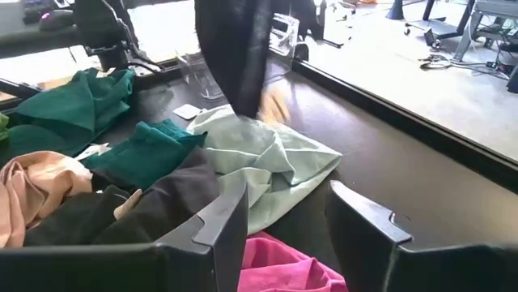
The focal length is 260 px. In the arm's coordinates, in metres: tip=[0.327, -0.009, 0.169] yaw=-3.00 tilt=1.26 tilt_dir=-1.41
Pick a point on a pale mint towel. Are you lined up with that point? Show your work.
Pale mint towel: at (271, 165)
Where the gripper would land if lowered vertically: below the picture
Offset right in the picture: about -0.010 m
Offset up in the picture: about 0.166 m
Picture right, in the arm's axes = (cos(yaw), sin(yaw)) = (cos(-3.00), sin(-3.00)) = (-0.990, -0.141)
Picture up, in the arm's axes = (-sin(yaw), cos(yaw)) = (0.141, -0.990)
Move = offset right * picture right + offset up * picture up = -0.010 * (-0.990, -0.141) + 0.166 * (0.141, -0.990) = (0.033, -0.163) m
Goal = tip + move = (0.327, -0.009) + (0.033, -0.163) = (0.360, -0.172) m
Distance to move = sqrt(0.033^2 + (-0.163)^2) = 0.166 m
Lined up (within 0.02 m)? 0.166 >= 0.02, so no
